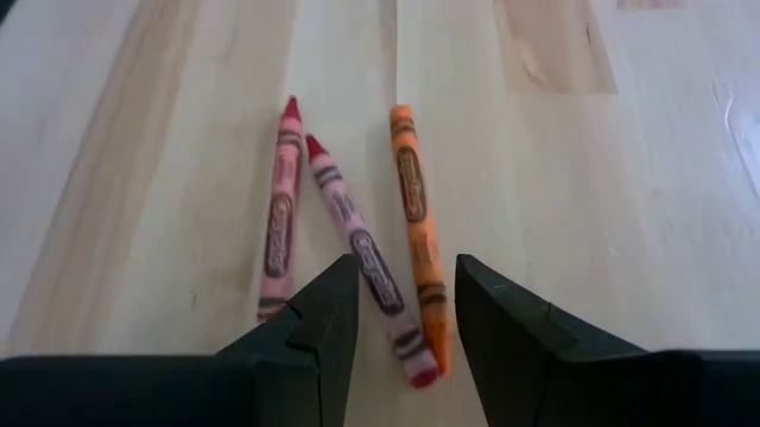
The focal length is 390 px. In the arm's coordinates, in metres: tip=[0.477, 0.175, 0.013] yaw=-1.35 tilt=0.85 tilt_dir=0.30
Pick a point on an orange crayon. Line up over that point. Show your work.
Orange crayon: pixel (418, 209)
Where the gripper would land: (413, 287)
Gap right in the image ≈ 0.003 m
Gap up in the image ≈ 0.025 m
Image right, in the arm's axes = (cos(yaw), sin(yaw)) = (cos(-1.35), sin(-1.35)) = (0.219, -0.976)
Image up, in the arm's axes = (-sin(yaw), cos(yaw)) = (0.976, 0.219)
Move = gap right × image right + gap up × image up = 0.003 × (0.219, -0.976) + 0.025 × (0.976, 0.219) = (0.025, 0.003) m
Goal = tip + move = (0.477, 0.175) + (0.025, 0.003) = (0.502, 0.178) m
Distance to move = √(0.025² + 0.003²) = 0.025 m
Lined up to begin with (within 0.02 m)? 0.025 ≥ 0.02, so no
